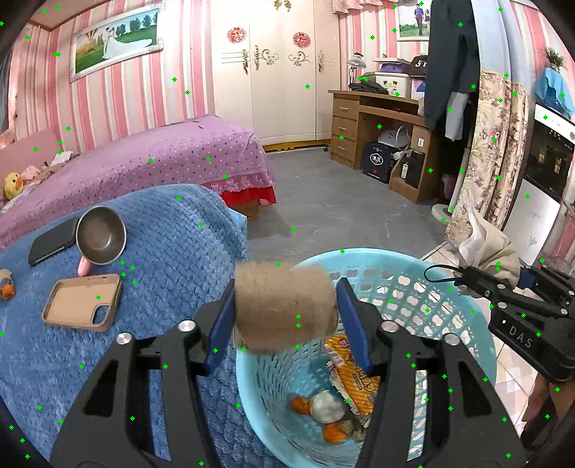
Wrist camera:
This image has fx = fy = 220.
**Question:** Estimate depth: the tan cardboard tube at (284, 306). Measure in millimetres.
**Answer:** 108 mm

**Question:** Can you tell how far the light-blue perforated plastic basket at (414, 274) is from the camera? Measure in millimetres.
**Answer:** 235 mm

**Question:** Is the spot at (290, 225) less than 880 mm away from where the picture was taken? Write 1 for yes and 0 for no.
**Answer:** 0

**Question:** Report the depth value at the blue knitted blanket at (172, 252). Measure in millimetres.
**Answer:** 250 mm

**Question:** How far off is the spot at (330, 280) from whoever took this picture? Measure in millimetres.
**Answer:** 120 mm

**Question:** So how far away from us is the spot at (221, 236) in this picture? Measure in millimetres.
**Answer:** 378 mm

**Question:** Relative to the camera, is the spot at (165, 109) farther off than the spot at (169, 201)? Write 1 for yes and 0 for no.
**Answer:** 1

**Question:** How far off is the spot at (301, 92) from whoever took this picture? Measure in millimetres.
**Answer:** 2245 mm

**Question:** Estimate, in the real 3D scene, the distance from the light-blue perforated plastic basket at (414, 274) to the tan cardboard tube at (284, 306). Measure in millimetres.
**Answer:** 201 mm

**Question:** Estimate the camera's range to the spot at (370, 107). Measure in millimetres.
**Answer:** 1539 mm

